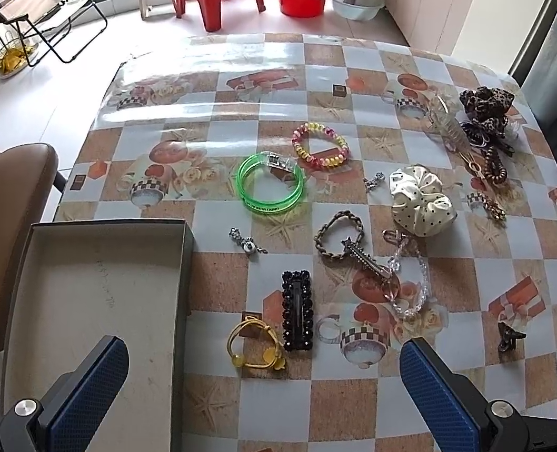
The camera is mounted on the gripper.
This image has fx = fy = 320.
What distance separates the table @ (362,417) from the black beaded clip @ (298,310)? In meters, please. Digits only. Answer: 0.125
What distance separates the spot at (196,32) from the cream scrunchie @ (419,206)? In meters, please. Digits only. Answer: 1.647
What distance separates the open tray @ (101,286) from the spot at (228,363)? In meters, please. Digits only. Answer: 0.163
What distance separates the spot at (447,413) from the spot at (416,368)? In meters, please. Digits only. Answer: 0.022
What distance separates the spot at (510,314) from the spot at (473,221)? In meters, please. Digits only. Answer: 0.126
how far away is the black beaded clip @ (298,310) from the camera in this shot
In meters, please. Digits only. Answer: 0.306
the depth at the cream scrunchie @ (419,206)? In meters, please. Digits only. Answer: 0.328
